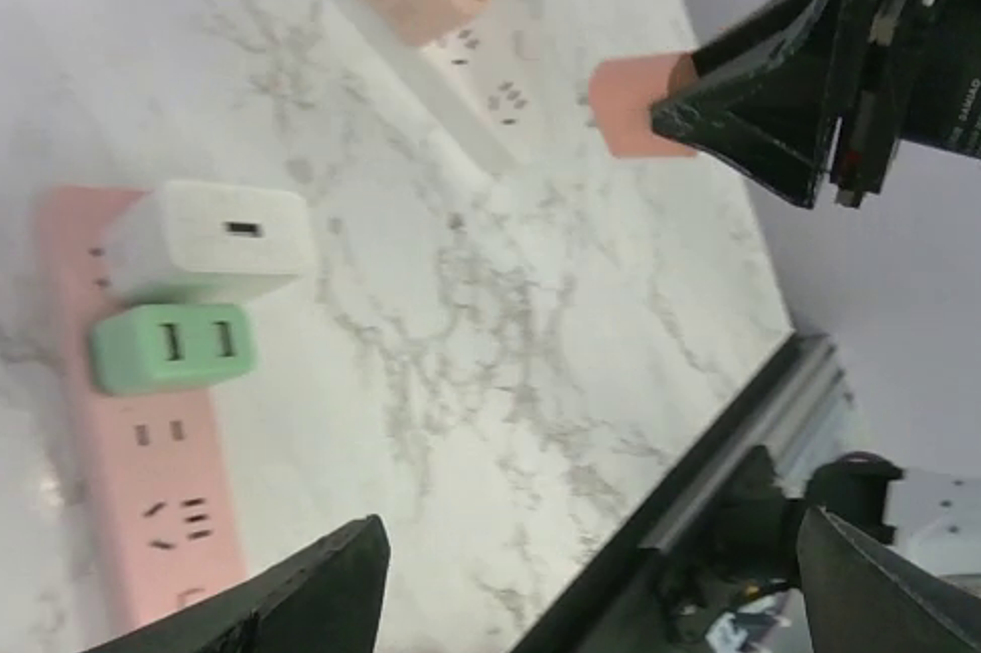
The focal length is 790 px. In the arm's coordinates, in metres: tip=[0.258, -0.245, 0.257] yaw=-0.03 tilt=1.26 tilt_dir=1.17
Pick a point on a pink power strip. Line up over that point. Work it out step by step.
Pink power strip: pixel (152, 448)
Where the gripper would land: (159, 569)
Offset right in the image ≈ -0.007 m
Offset up in the image ≈ 0.045 m
Image right, in the arm's axes = (cos(yaw), sin(yaw)) = (cos(-0.03), sin(-0.03)) = (1.000, -0.030)
Image up, in the arm's axes = (-sin(yaw), cos(yaw)) = (0.030, 1.000)
Move = offset right × image right + offset up × image up = -0.007 × (1.000, -0.030) + 0.045 × (0.030, 1.000) = (-0.006, 0.045) m
New position = tip + move = (0.258, -0.245) + (-0.006, 0.045) = (0.252, -0.200) m
Distance to move = √((-0.006)² + 0.045²) = 0.045 m
Lined up to begin with (within 0.02 m)? 0.045 ≥ 0.02, so no
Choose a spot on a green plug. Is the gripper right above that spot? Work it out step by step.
Green plug: pixel (152, 347)
Where the gripper would land: (159, 569)
Offset right in the image ≈ -0.026 m
Offset up in the image ≈ 0.069 m
Image right, in the arm's axes = (cos(yaw), sin(yaw)) = (cos(-0.03), sin(-0.03)) = (1.000, -0.030)
Image up, in the arm's axes = (-sin(yaw), cos(yaw)) = (0.030, 1.000)
Move = offset right × image right + offset up × image up = -0.026 × (1.000, -0.030) + 0.069 × (0.030, 1.000) = (-0.024, 0.070) m
New position = tip + move = (0.258, -0.245) + (-0.024, 0.070) = (0.234, -0.175) m
Distance to move = √((-0.024)² + 0.070²) = 0.074 m
Lined up (within 0.02 m)? 0.074 ≥ 0.02, so no
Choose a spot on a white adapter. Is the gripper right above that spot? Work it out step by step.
White adapter: pixel (196, 240)
Where the gripper would land: (159, 569)
Offset right in the image ≈ -0.020 m, ignoring height (the point only appears right of the landing spot because of the viewpoint)
Offset up in the image ≈ 0.105 m
Image right, in the arm's axes = (cos(yaw), sin(yaw)) = (cos(-0.03), sin(-0.03)) = (1.000, -0.030)
Image up, in the arm's axes = (-sin(yaw), cos(yaw)) = (0.030, 1.000)
Move = offset right × image right + offset up × image up = -0.020 × (1.000, -0.030) + 0.105 × (0.030, 1.000) = (-0.017, 0.106) m
New position = tip + move = (0.258, -0.245) + (-0.017, 0.106) = (0.241, -0.139) m
Distance to move = √((-0.017)² + 0.106²) = 0.107 m
Lined up (within 0.02 m)? 0.107 ≥ 0.02, so no
